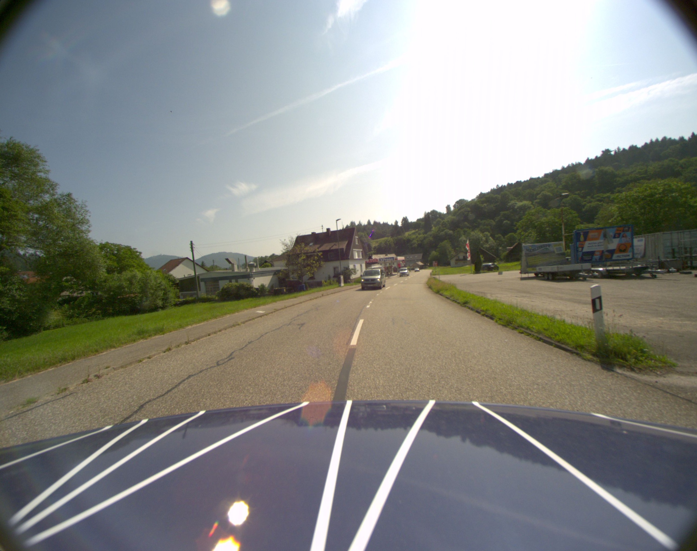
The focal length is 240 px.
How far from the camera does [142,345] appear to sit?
21.2 ft

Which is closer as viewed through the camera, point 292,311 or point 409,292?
point 292,311

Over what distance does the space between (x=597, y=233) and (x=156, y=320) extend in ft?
125

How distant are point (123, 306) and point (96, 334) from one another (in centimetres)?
1778

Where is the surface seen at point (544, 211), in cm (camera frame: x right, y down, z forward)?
(5776, -1990, 7259)

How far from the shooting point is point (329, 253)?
147 ft

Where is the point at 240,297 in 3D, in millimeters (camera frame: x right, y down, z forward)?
(-16790, 2962, 37658)

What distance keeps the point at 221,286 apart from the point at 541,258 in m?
47.6

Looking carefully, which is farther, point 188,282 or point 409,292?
point 188,282

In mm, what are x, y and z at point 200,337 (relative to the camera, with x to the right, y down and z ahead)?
(-4265, 1694, 7003)

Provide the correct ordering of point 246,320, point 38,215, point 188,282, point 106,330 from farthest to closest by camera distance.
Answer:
point 188,282 > point 38,215 > point 106,330 > point 246,320

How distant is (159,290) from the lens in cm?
3460

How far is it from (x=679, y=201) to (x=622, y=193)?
7.50m

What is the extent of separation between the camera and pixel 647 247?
21.1 m

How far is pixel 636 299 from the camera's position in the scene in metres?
9.28

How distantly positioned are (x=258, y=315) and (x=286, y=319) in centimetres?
153

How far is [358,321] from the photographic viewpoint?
8593mm

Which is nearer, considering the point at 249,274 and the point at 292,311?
the point at 292,311

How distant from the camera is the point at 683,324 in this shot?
5.87m

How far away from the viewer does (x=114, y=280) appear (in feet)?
109

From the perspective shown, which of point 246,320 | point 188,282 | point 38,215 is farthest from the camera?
point 188,282

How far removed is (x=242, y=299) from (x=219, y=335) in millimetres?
32272

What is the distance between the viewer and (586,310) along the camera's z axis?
8216 millimetres
